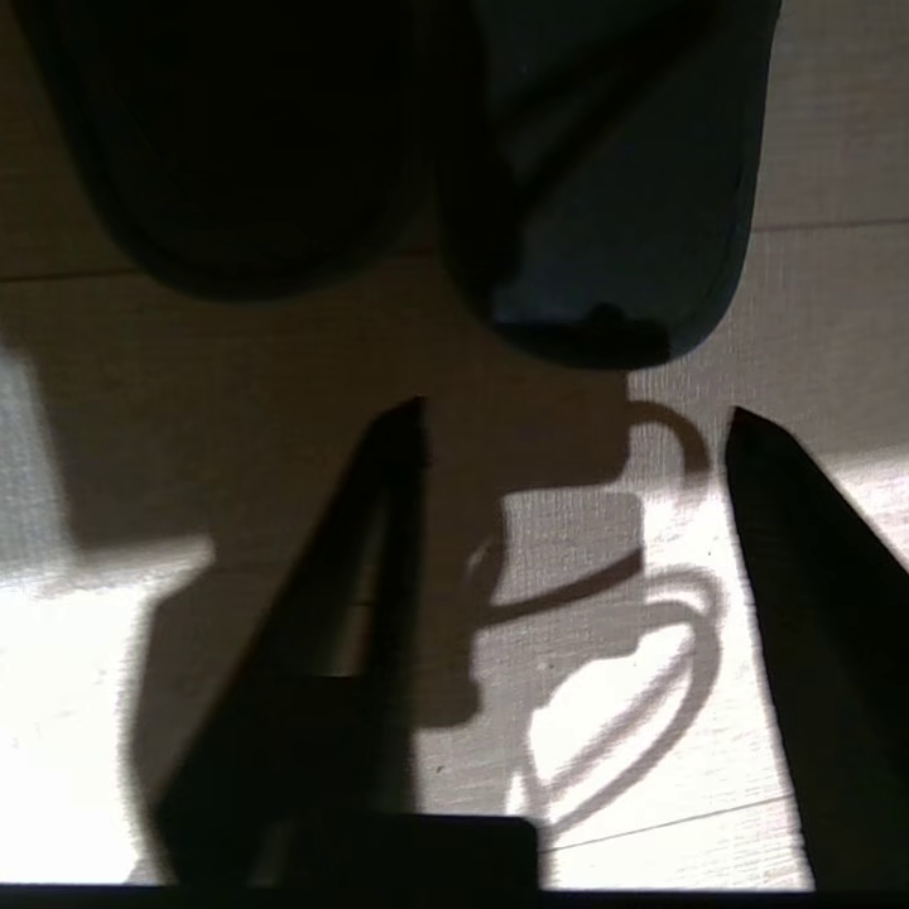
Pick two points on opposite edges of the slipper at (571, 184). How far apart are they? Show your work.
True size: about 8.1 cm
Opposite edges: (437, 184), (754, 184)
Size in pixels = 754 - 437 = 317 px
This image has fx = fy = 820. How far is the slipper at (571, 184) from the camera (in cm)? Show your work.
Distance = focal length * true size / size in pixels = 820 * 8.1 / 317 = 21.0 cm
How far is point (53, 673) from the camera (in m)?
0.21
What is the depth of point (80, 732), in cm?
21.6
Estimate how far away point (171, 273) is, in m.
0.19
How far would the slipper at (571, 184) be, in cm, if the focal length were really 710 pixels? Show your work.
Distance = focal length * true size / size in pixels = 710 * 8.1 / 317 = 18.1 cm
